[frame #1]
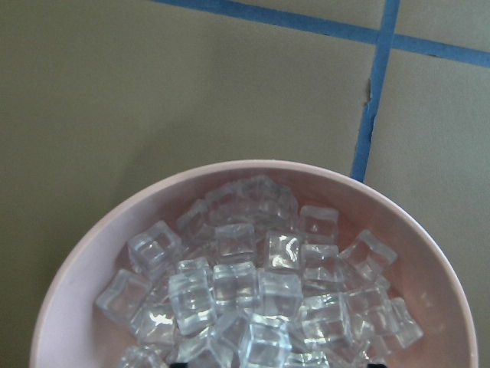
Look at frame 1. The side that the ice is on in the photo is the left.
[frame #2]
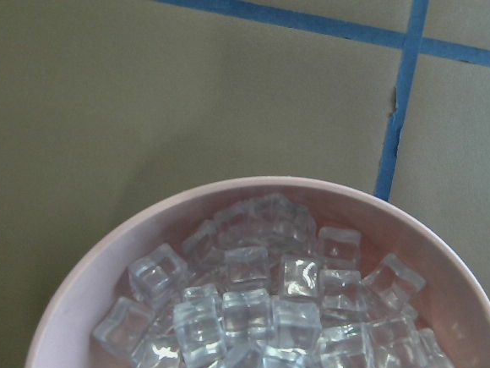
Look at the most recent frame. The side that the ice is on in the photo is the left.
